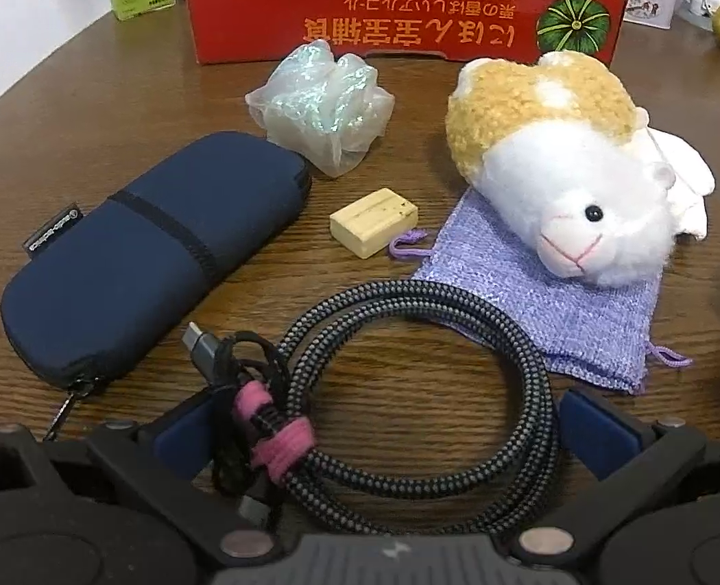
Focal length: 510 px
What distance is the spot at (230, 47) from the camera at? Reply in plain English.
Relative to the camera, the spot at (230, 47) sits at a depth of 34.4 cm.
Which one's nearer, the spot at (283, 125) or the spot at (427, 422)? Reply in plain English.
When the spot at (283, 125) and the spot at (427, 422) are compared by distance to the camera, the closer is the spot at (427, 422).
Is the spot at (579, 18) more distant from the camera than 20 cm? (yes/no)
Yes.
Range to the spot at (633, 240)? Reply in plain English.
The spot at (633, 240) is at a depth of 15.5 cm.
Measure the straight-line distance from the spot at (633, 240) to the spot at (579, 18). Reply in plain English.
Going straight from the spot at (633, 240) to the spot at (579, 18) covers 24.7 cm.
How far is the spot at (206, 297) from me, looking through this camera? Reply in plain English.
In this image, the depth of the spot at (206, 297) is roughly 19.3 cm.
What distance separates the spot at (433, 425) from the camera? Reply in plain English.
The estimated depth of the spot at (433, 425) from the camera is 15.5 cm.
